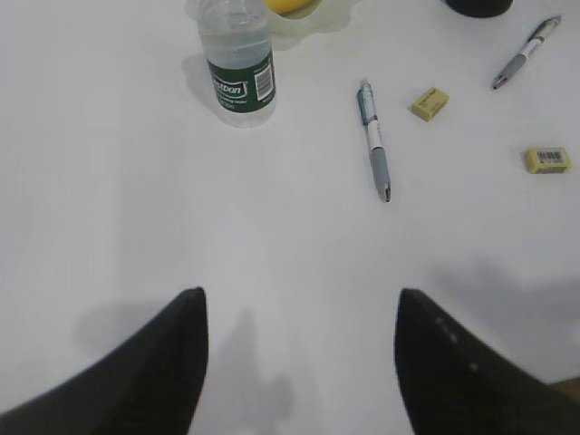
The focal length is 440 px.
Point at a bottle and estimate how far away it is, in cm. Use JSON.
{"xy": [234, 26], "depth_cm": 34.8}
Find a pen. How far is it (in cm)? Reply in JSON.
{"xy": [365, 97], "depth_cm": 43.8}
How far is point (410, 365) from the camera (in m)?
0.106
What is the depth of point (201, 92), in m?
0.460
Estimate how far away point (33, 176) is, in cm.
41.0
